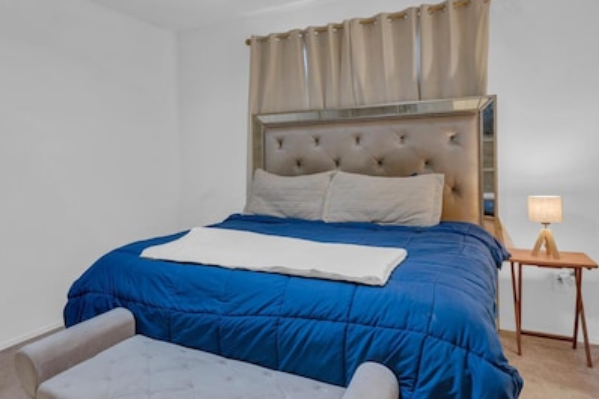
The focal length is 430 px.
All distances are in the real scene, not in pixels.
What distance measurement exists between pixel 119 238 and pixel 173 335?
6.53ft

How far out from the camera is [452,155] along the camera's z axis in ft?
9.86

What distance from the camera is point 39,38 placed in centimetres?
266

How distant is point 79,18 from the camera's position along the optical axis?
2.94 m

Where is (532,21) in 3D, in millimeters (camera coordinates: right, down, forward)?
(1455, -1147, 2915)

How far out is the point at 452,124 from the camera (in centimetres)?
301

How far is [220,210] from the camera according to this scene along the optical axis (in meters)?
3.88

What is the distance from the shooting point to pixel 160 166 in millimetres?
3825

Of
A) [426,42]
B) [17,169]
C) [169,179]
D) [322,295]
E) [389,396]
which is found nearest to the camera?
[389,396]

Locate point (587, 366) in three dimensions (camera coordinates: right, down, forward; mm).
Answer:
(1538, 894, 2720)

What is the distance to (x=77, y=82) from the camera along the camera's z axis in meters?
2.95

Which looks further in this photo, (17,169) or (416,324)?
(17,169)

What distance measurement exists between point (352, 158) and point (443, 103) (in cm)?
70

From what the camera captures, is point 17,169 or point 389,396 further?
point 17,169

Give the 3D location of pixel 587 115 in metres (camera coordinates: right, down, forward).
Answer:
(1.72, -0.53, 2.88)

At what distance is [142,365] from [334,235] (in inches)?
46.1

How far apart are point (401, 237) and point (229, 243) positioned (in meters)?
0.88

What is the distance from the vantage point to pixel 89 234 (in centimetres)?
314

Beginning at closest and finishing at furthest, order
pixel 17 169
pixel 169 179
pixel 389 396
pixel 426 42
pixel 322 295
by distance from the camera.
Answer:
1. pixel 389 396
2. pixel 322 295
3. pixel 17 169
4. pixel 426 42
5. pixel 169 179

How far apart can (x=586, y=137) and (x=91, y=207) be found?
336cm

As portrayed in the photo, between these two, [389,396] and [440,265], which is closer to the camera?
[389,396]

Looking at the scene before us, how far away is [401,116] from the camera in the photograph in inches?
122

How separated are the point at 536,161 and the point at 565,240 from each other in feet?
1.68
